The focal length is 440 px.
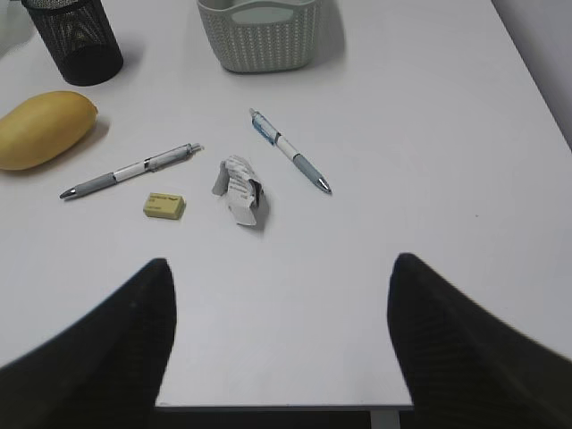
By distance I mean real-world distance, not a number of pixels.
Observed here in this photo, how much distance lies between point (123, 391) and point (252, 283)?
28.8 cm

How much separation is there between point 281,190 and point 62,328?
22.2 centimetres

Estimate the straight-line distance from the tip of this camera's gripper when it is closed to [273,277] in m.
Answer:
0.257

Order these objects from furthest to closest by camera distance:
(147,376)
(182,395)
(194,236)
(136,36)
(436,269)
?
(136,36), (194,236), (436,269), (182,395), (147,376)

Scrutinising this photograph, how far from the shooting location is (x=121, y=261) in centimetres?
39.2

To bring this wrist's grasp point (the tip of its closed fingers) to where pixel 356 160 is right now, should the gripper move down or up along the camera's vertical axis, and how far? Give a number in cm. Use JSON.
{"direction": "up", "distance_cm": 6.4}

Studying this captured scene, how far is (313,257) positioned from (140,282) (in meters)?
0.291

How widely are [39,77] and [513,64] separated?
585mm

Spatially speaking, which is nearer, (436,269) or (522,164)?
(436,269)

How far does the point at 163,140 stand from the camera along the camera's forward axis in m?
0.481

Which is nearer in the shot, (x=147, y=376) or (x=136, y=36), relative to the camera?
(x=147, y=376)

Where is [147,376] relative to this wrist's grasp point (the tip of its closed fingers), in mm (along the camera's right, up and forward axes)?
(-30, -15, -21)

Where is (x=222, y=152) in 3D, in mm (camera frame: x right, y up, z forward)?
(-70, 48, 467)

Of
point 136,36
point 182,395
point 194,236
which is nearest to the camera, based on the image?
point 182,395

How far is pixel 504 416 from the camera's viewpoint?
6.4 cm

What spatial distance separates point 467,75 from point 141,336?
20.63 inches

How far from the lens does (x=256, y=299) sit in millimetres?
363

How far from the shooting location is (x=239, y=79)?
540 millimetres

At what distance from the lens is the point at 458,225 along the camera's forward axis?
1.305ft

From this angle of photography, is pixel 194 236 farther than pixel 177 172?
No

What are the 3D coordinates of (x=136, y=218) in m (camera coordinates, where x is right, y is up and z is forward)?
(-0.144, -0.020, 0.420)

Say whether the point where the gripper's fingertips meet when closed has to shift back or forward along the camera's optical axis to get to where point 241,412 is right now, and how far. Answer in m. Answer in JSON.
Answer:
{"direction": "forward", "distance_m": 0.199}

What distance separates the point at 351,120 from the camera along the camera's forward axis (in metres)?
0.488

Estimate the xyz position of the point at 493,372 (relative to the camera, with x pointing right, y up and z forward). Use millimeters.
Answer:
(32, -27, 69)

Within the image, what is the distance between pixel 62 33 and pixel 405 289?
1.706ft

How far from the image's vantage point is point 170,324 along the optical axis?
0.379 feet

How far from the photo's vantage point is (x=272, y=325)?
0.349 metres
